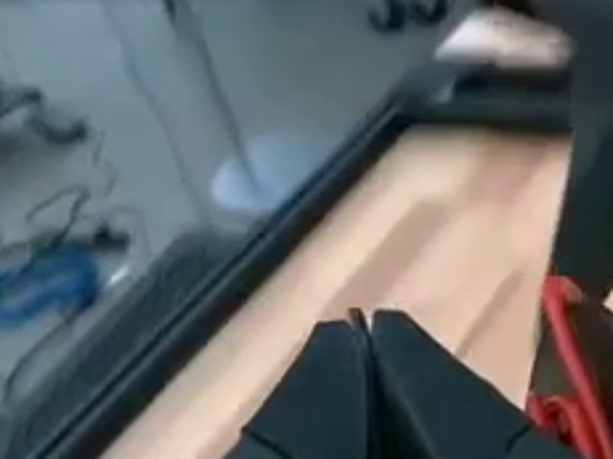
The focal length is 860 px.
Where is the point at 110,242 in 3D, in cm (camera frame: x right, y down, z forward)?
(-48.1, 3.2, 209.7)

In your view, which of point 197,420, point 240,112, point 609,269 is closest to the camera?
point 609,269

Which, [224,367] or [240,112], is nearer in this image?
[224,367]

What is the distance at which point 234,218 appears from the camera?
2030 mm

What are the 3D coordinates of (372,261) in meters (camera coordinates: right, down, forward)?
(0.039, 0.019, 0.515)

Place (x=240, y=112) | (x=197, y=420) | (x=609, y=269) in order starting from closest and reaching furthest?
(x=609, y=269) → (x=197, y=420) → (x=240, y=112)

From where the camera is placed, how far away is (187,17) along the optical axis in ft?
6.495

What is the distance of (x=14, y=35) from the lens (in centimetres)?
377.2

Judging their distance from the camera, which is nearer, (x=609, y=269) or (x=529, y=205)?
(x=609, y=269)

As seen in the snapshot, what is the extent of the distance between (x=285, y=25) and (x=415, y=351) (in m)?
2.942

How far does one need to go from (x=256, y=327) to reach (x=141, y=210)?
1.747m

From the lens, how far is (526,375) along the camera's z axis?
409mm

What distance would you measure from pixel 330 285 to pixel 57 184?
2.083 metres

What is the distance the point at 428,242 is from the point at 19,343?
156.1cm

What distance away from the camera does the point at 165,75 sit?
9.567 feet

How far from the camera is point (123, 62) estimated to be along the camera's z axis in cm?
314.1

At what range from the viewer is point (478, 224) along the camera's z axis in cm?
51.5

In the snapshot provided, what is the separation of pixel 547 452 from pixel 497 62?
23.14 inches

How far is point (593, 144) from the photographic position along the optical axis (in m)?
0.189

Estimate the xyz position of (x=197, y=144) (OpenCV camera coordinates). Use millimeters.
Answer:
(-308, -240, 2417)

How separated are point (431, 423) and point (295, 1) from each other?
10.383ft

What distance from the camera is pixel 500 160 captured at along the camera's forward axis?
56.3 centimetres
